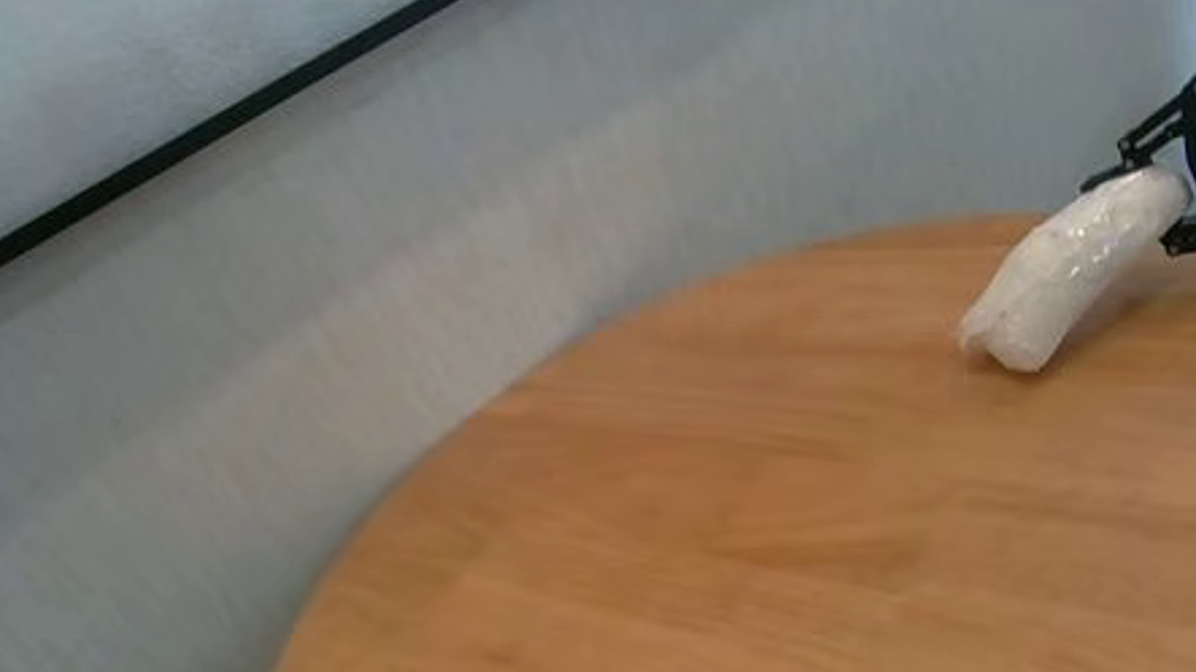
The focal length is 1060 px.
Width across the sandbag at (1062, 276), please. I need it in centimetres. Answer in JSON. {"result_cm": 4.6}
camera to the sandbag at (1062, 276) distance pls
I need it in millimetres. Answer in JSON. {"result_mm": 514}
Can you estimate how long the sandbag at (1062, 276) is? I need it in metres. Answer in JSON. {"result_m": 0.126}
